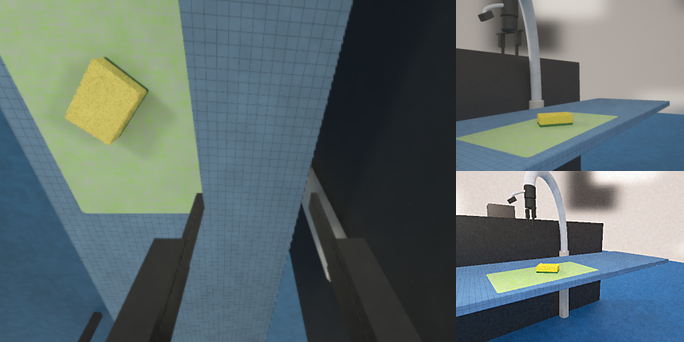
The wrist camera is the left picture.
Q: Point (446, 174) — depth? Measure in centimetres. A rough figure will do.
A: Around 30 cm
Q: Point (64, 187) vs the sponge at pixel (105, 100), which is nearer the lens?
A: The sponge at pixel (105, 100)
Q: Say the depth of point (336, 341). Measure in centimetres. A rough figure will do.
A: Around 61 cm
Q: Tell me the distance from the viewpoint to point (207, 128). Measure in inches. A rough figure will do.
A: Around 14 in
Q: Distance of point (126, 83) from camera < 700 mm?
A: Yes
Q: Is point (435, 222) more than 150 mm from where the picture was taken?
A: Yes
